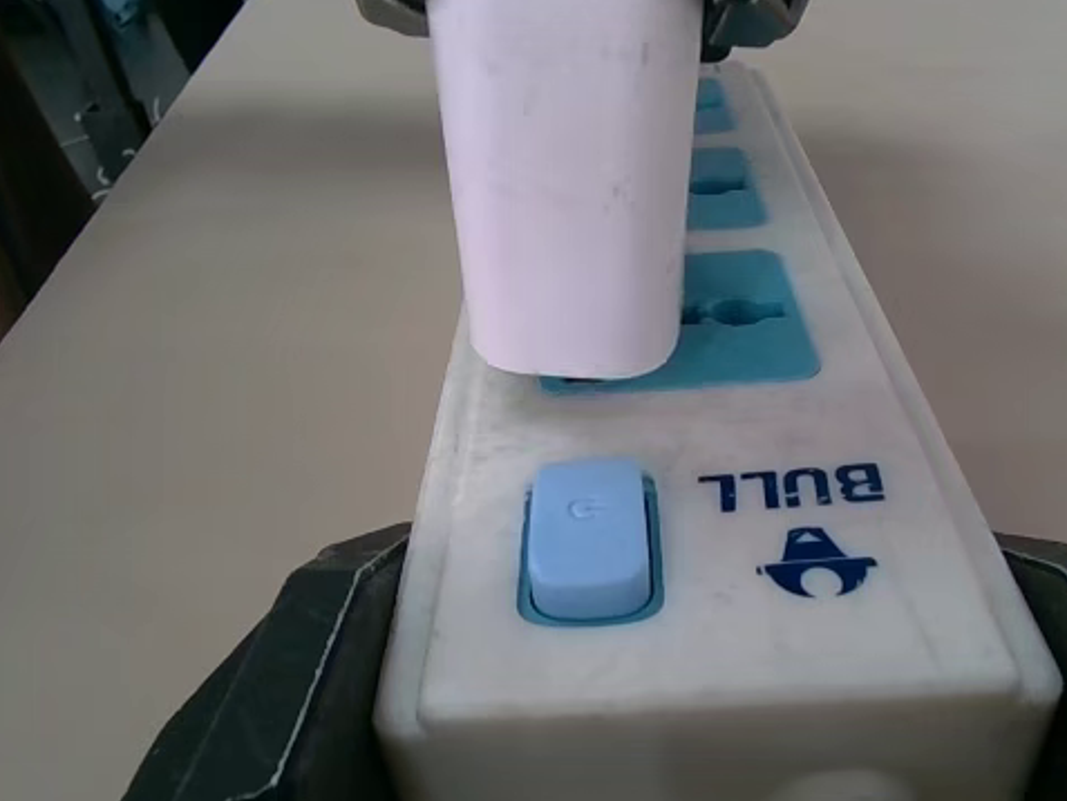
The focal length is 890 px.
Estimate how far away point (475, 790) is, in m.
0.071
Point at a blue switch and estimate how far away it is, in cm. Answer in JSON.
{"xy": [589, 538], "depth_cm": 7.6}
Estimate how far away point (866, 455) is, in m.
0.086
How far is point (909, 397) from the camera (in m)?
0.094
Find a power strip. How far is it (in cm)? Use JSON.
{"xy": [837, 661], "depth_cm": 6.9}
